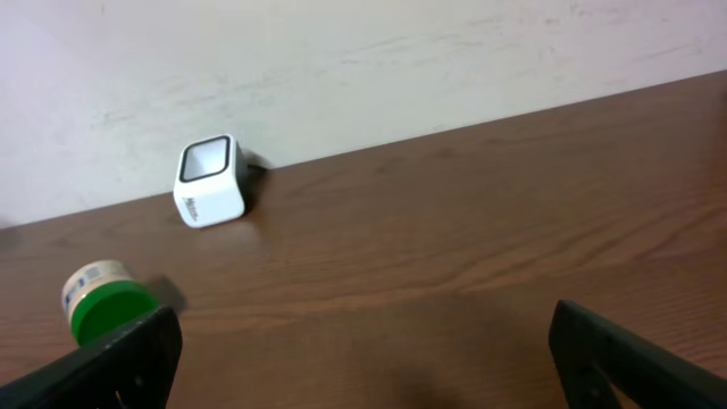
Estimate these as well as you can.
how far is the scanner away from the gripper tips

43.4 cm

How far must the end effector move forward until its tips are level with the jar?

17.1 cm

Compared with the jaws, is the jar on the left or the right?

Left

